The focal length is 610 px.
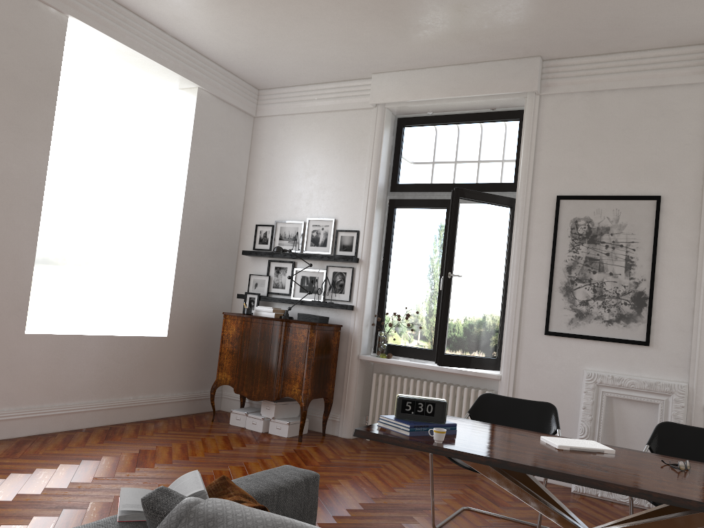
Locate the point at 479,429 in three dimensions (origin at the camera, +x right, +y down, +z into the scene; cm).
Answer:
(74, 89, 356)

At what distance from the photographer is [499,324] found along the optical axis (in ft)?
20.1

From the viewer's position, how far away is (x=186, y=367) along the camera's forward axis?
6.89 m

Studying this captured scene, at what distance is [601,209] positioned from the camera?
5.58m

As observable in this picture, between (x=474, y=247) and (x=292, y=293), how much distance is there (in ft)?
7.25

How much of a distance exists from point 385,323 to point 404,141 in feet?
6.82

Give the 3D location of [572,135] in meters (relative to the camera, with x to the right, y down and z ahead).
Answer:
(2.09, -1.34, 5.78)

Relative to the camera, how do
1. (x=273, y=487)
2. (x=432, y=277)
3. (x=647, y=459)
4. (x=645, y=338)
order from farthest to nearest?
(x=432, y=277), (x=645, y=338), (x=647, y=459), (x=273, y=487)

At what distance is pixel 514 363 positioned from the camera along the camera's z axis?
579 centimetres

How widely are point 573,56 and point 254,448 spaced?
15.6 feet

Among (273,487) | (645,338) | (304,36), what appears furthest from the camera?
(304,36)

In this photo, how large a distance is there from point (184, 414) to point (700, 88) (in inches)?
239

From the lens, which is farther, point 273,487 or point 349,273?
point 349,273

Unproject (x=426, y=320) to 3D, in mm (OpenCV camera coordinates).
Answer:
(806, 462, 6587)

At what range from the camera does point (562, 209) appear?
18.9 feet

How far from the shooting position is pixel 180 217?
6.69m

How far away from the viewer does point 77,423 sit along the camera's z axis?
5.66 m

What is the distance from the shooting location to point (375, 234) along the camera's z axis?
265 inches

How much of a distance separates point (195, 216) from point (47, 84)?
2092 millimetres

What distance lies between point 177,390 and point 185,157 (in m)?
2.59

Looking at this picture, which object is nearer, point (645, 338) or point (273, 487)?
point (273, 487)

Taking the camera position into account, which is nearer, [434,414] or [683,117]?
[434,414]

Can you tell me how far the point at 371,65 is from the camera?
6.52 metres
